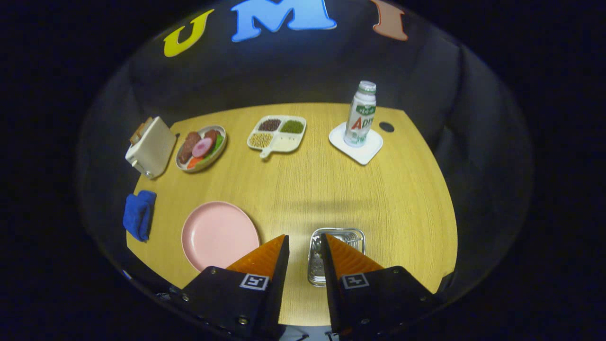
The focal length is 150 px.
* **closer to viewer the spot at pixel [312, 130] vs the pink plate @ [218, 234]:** the pink plate @ [218, 234]
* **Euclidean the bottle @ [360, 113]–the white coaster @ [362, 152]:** 121 millimetres
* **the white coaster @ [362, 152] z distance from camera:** 380 millimetres
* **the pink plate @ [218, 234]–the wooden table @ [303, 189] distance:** 221 millimetres
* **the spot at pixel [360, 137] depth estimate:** 359 millimetres
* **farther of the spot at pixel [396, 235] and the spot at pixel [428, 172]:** the spot at pixel [428, 172]
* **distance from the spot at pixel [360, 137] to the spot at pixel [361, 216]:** 215 millimetres
